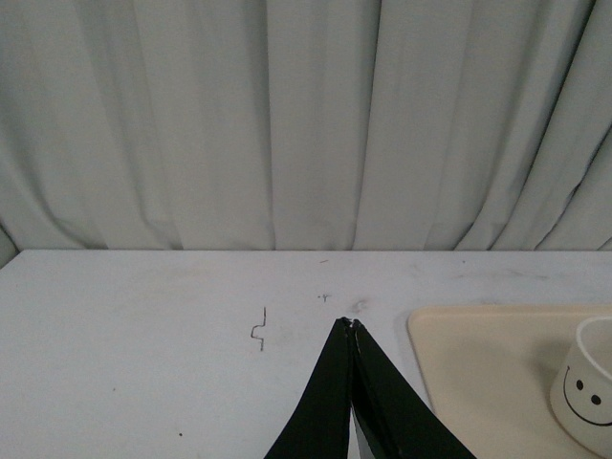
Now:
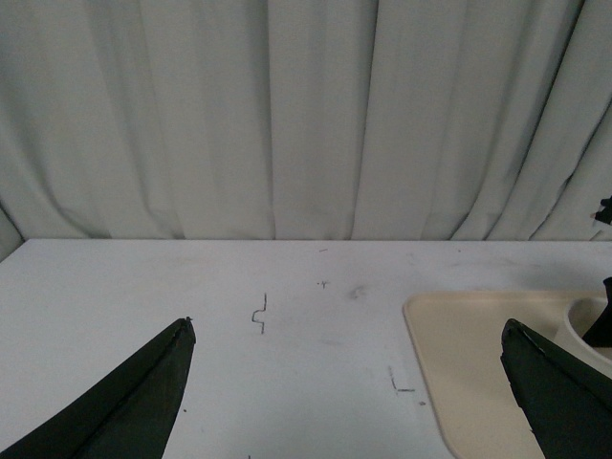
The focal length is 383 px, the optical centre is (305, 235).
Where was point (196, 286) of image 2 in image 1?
[194, 299]
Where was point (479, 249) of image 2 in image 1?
[484, 259]
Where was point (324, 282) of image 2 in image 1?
[325, 295]
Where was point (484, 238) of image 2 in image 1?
[489, 248]
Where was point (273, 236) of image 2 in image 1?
[274, 247]
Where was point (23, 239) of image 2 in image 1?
[17, 250]
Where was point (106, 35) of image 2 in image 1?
[100, 43]
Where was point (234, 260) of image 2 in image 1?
[233, 272]
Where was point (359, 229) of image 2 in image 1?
[360, 240]
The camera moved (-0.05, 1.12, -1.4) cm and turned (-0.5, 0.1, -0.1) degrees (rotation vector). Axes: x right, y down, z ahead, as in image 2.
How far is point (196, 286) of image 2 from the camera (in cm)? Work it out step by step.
In image 1: (194, 299)
Lens distortion: small
Without the rotation = (194, 299) rotated by (0.5, -0.1, 0.1) degrees = (193, 295)
Disparity in y = 295 - 286 = 9 px, too small to triangulate
Depth by eye ~ 50.9 cm
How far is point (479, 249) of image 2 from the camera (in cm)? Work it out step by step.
In image 1: (484, 259)
Lens distortion: small
Without the rotation = (484, 259) rotated by (0.5, -0.1, 0.1) degrees = (483, 256)
Disparity in y = 256 - 249 = 7 px, too small to triangulate
Depth by eye ~ 59.7 cm
